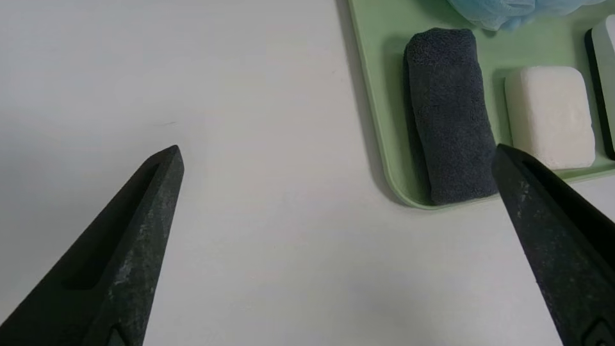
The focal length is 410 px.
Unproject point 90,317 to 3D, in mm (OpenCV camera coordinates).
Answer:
(-36, 24, 68)

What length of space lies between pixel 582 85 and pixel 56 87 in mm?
401

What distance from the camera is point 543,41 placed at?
368mm

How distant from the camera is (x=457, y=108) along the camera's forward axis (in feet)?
0.95

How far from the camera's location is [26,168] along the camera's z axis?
265 mm

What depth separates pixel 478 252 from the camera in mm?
329

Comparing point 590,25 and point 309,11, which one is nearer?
point 309,11

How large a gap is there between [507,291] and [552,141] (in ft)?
0.41

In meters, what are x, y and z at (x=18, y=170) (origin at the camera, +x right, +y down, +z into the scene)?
(-0.188, -0.001, 0.263)

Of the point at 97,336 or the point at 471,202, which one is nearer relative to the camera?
the point at 97,336

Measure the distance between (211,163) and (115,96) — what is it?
3.15 inches

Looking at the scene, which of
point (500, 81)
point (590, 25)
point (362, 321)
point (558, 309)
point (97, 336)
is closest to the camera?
point (97, 336)

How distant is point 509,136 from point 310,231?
188 millimetres

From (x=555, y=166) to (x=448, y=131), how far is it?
0.336 ft

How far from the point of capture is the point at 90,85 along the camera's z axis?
0.28 meters

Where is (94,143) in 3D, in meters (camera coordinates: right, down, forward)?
(-0.144, -0.020, 0.276)

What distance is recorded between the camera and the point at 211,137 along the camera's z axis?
0.29 metres

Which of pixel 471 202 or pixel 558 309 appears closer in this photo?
pixel 558 309

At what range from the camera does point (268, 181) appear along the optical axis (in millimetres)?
299

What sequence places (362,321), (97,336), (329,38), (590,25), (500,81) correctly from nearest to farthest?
(97,336)
(362,321)
(329,38)
(500,81)
(590,25)

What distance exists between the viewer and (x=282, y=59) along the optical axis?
12.33 inches

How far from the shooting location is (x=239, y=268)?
0.29 m

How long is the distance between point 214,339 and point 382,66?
9.34 inches
